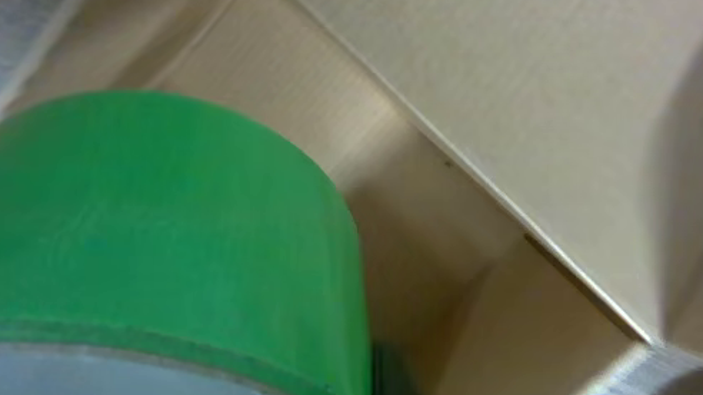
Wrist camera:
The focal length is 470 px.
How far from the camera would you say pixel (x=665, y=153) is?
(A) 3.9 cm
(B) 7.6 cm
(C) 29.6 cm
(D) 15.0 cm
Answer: (D)
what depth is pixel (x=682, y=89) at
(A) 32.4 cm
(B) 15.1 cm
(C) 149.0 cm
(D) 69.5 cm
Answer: (B)
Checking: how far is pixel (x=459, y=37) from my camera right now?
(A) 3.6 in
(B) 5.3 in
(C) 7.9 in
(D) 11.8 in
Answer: (B)
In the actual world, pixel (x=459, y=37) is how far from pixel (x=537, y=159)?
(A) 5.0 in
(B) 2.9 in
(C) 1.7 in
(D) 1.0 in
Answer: (C)
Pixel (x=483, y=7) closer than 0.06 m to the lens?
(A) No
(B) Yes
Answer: (A)
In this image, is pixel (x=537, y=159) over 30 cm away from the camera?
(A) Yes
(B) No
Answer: (B)
